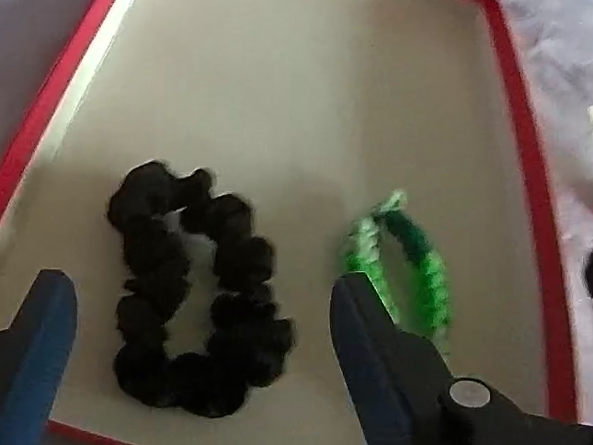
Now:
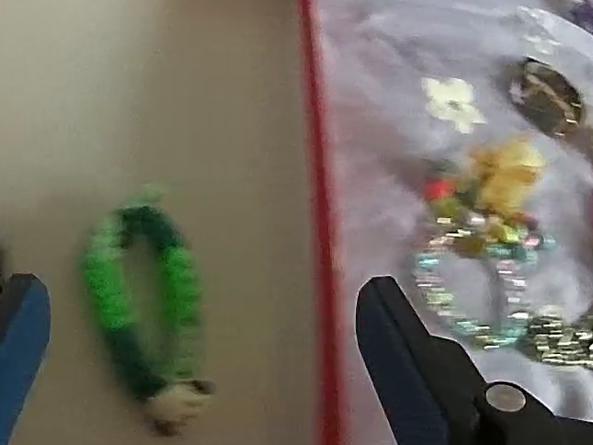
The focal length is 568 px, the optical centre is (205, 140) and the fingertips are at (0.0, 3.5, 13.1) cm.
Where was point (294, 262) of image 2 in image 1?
[518, 272]
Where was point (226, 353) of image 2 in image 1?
[472, 356]
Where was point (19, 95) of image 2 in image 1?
[249, 89]
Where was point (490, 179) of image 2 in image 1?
out of view
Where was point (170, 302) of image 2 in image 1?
[428, 304]
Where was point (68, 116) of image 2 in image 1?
[296, 115]
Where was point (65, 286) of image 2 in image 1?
[324, 286]
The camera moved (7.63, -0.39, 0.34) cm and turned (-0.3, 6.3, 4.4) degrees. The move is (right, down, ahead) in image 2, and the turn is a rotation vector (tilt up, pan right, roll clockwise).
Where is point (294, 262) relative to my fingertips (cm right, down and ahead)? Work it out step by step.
In image 1: (518, 272)
Lens distortion: too large to triangulate
Estimated depth: about 22.2 cm
Right of the camera: about 3.6 cm
Down from the camera: about 4.9 cm
From the fingertips = (right, down, depth) - fingertips = (3.6, 4.9, 22.2) - (0.0, 3.5, 13.1) = (3.6, 1.4, 9.1) cm
If I closed now, would that point be between the fingertips? no
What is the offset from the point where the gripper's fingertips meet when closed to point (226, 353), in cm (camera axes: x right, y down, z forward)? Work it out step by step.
In image 1: (472, 356)
Lens distortion: too large to triangulate
Estimated depth: about 19.5 cm
Right of the camera: about 0.8 cm
Down from the camera: about 7.7 cm
From the fingertips = (right, down, depth) - fingertips = (0.8, 7.7, 19.5) - (0.0, 3.5, 13.1) = (0.8, 4.2, 6.4) cm
If I closed now, would that point be between the fingertips? no
